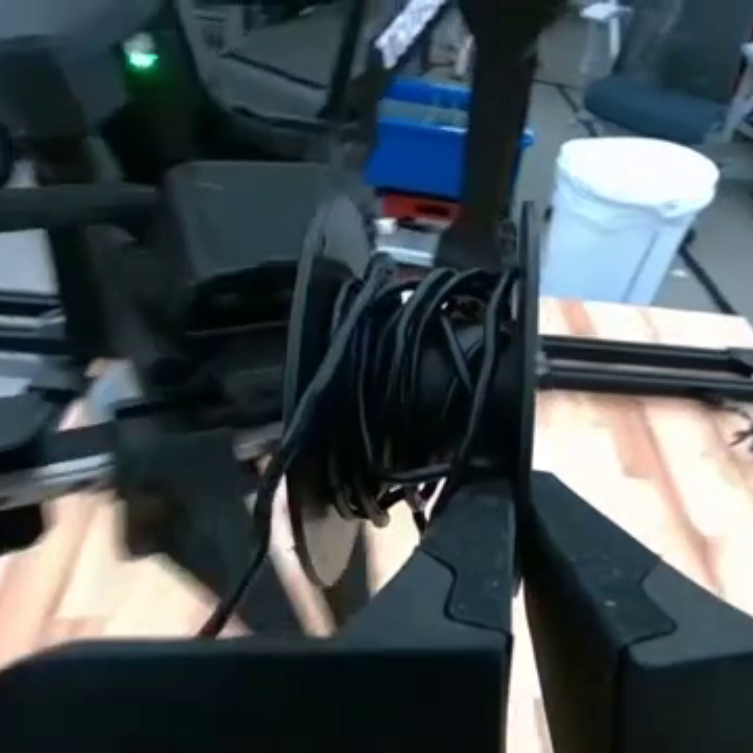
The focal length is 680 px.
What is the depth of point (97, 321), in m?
0.606
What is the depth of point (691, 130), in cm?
250.5
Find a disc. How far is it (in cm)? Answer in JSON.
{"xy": [321, 561], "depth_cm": 12.3}
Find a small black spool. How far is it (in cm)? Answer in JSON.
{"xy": [513, 394], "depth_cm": 11.5}
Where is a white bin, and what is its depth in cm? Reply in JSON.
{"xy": [632, 191], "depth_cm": 170.5}
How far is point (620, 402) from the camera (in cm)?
71.6
